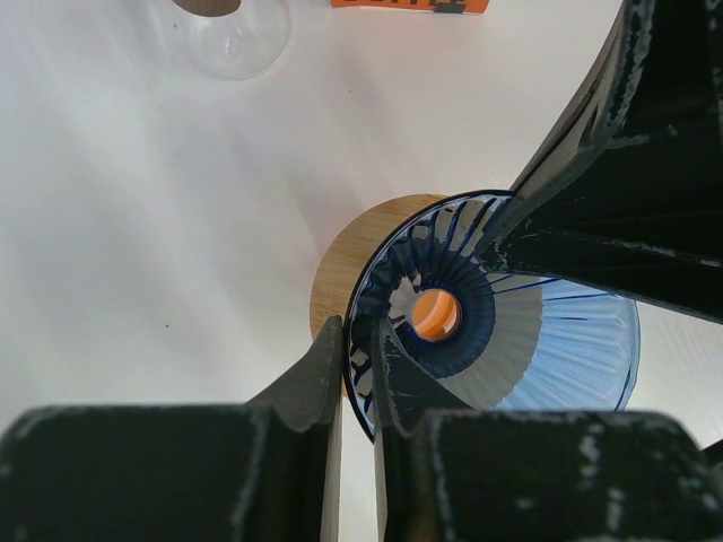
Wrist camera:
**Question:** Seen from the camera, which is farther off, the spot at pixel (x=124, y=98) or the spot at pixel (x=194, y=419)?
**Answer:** the spot at pixel (x=124, y=98)

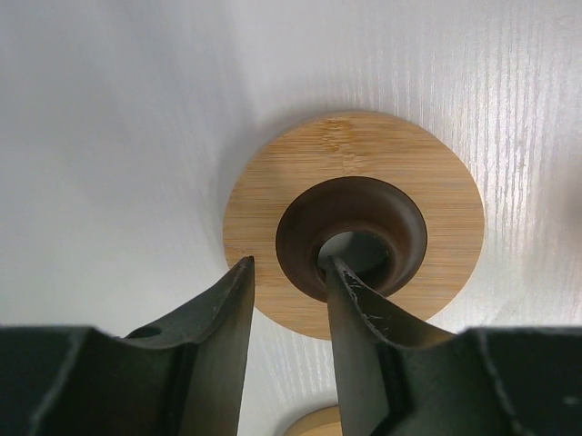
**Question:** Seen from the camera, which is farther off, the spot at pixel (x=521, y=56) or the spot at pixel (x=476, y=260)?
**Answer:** the spot at pixel (x=476, y=260)

